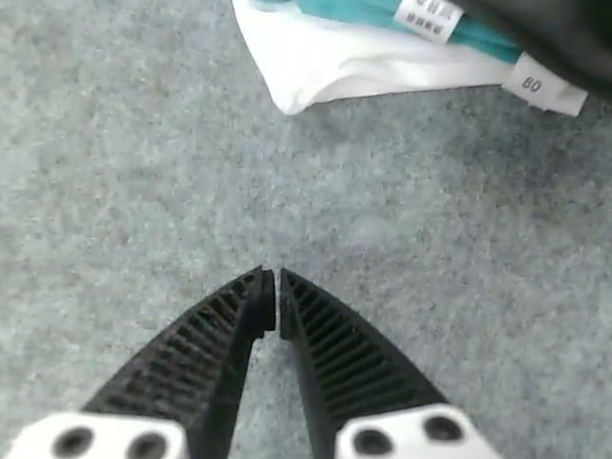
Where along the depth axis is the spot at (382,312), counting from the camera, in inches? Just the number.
5.6
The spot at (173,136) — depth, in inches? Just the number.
5.5
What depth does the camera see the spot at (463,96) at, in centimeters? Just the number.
14.9
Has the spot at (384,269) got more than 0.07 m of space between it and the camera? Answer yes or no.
yes
